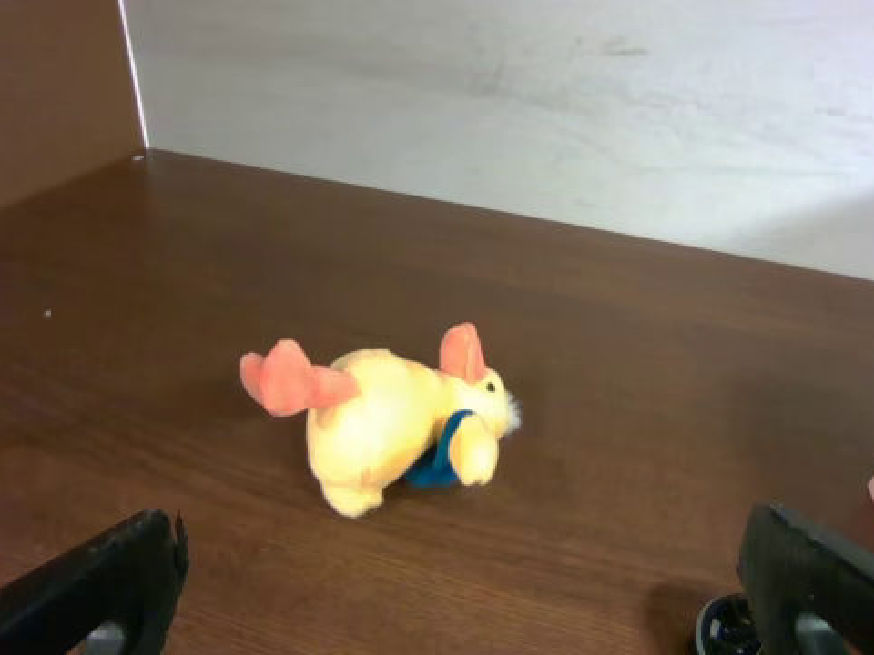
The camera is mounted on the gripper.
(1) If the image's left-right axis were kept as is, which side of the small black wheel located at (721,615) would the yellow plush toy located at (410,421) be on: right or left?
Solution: Left
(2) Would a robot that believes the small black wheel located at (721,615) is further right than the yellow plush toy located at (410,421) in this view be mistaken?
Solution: No
